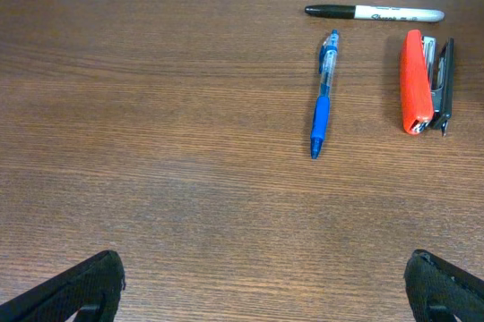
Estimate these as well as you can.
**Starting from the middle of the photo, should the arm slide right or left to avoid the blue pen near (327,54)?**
left

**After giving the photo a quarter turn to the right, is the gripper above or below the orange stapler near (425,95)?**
above

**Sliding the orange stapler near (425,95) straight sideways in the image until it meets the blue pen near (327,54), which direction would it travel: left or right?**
left

